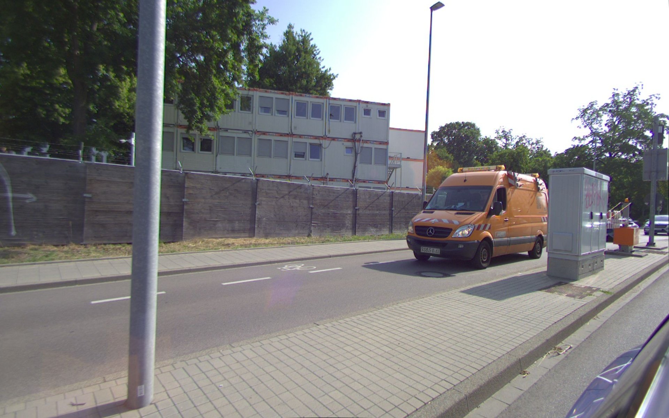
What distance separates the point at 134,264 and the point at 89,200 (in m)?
2.87

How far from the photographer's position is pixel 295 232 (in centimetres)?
1326

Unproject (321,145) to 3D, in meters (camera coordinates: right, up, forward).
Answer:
(-0.65, 4.11, 24.62)

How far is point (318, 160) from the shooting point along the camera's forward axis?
2441cm

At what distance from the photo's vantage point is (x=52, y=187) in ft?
27.9

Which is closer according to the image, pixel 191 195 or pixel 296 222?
pixel 191 195

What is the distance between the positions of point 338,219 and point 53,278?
10.1 m

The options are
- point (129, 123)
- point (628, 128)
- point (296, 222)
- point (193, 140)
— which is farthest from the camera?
point (628, 128)

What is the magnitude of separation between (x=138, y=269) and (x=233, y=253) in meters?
2.67

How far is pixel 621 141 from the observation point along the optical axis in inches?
2173

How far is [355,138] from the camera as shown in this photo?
2499 cm

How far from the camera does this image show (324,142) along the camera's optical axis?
2448 centimetres

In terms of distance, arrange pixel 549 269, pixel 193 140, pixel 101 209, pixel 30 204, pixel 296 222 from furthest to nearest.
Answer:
pixel 193 140 → pixel 296 222 → pixel 101 209 → pixel 30 204 → pixel 549 269

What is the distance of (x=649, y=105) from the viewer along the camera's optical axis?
56143 mm

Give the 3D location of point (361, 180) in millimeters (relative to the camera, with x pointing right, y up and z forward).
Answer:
(2304, 1676, 25183)

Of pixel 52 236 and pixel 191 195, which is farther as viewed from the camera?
pixel 191 195

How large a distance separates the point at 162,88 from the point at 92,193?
27.5 ft

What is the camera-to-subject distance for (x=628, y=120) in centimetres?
5234

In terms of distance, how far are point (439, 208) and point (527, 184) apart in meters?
3.20

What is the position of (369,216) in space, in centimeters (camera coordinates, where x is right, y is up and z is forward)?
(184, -51, 1594)

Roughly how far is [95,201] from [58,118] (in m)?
20.7

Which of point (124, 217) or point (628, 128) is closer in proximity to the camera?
point (124, 217)

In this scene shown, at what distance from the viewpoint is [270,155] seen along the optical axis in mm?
23663
